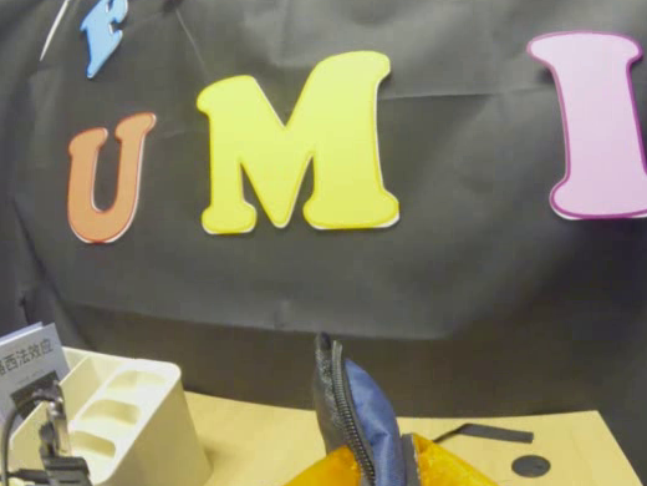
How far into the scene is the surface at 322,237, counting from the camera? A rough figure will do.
24 inches.
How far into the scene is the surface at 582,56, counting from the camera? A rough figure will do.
16 inches.
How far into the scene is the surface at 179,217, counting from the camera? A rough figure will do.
28 inches.
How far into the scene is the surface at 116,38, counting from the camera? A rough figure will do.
32 inches.
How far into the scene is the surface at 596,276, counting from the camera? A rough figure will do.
18 inches.
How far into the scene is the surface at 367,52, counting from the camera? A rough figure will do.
22 inches.
